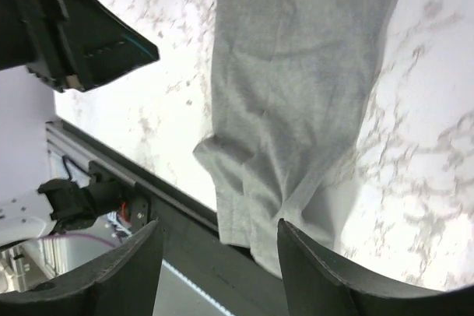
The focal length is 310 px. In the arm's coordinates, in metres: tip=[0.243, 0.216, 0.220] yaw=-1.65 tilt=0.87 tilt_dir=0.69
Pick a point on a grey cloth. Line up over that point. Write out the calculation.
Grey cloth: at (295, 59)
Going straight down, the gripper lands at: (353, 159)
Error right in the picture ≈ -0.067 m
Error up in the picture ≈ 0.098 m
Picture right, in the arm's axes = (cos(yaw), sin(yaw)) = (cos(-1.65), sin(-1.65)) = (-0.079, -0.997)
Picture up, in the arm's axes = (-sin(yaw), cos(yaw)) = (0.997, -0.079)
Move = error right × picture right + error up × picture up = -0.067 × (-0.079, -0.997) + 0.098 × (0.997, -0.079) = (0.103, 0.059) m
New position = tip + move = (0.243, 0.216) + (0.103, 0.059) = (0.346, 0.275) m
Length of the move = √(0.103² + 0.059²) = 0.119 m
Lined up before the move (within 0.02 m)? 0.119 ≥ 0.02, so no
